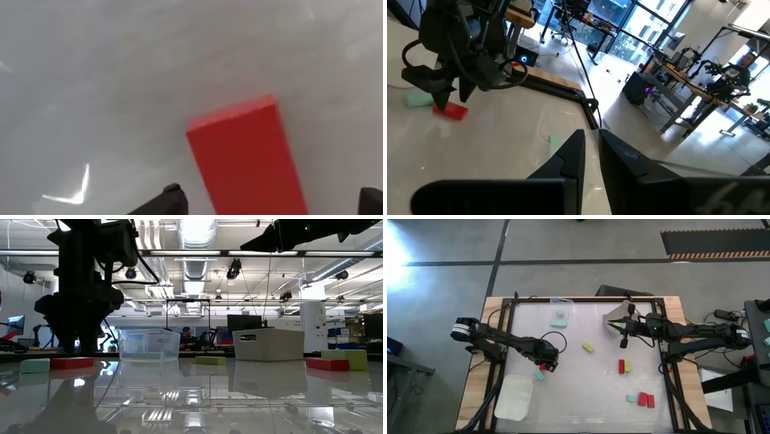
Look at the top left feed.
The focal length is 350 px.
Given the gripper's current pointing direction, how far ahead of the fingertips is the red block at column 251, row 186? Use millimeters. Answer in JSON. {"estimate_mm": 7}
